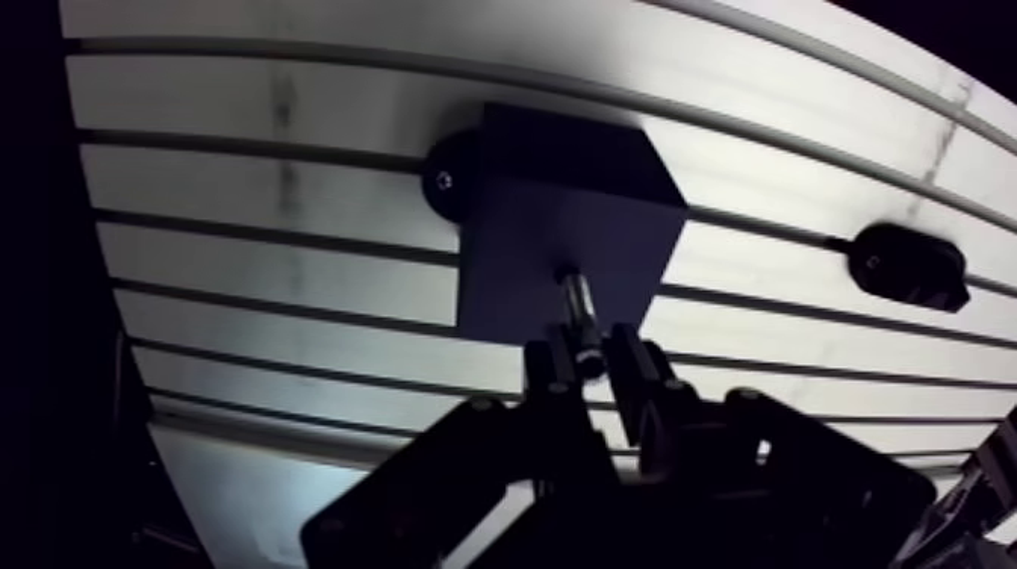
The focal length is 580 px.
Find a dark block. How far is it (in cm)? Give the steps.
Pixel: (577, 206)
Edge pixels: (467, 218), (669, 254)
Apparent span = √((669 − 467)² + (254 − 218)²) = 205 px
Physical span ≈ 7.6 cm
Depth = focal length × physical span / apparent span = 580 × 7.6 / 205 = 21.5 cm
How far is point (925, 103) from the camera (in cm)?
23.5
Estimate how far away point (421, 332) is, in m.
0.331
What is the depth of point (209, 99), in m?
0.238
